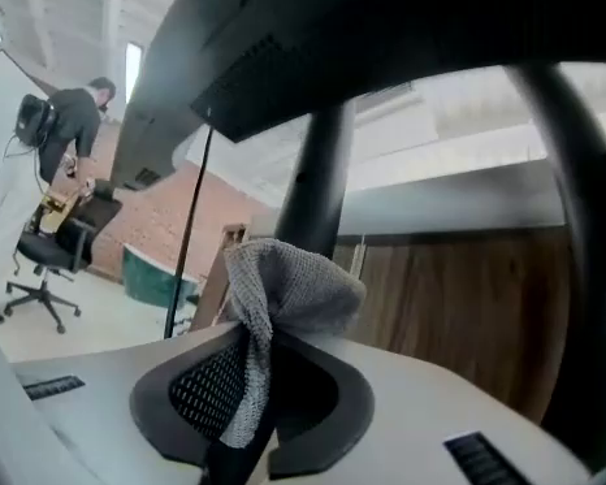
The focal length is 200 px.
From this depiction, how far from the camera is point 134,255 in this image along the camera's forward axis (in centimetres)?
225.1

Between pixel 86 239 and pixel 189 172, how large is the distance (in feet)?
9.76

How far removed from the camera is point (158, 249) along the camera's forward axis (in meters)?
2.98

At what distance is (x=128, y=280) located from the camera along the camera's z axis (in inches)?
86.15

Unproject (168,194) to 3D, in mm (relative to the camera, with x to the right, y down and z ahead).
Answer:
(-2552, -898, 3106)

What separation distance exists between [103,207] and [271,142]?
2908 mm

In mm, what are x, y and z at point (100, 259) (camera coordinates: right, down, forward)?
(-3301, 388, 2216)

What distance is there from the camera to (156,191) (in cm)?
292.9

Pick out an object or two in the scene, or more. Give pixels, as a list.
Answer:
- grey mesh cloth [288,286]

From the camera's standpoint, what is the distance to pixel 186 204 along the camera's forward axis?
3397mm

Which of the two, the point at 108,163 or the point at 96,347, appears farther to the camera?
the point at 108,163

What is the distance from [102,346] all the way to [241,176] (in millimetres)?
4247

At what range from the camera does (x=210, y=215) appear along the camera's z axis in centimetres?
386.5

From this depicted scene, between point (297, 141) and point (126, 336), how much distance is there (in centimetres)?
361.2

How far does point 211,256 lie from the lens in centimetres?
391.6

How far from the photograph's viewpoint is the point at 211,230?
390.4cm
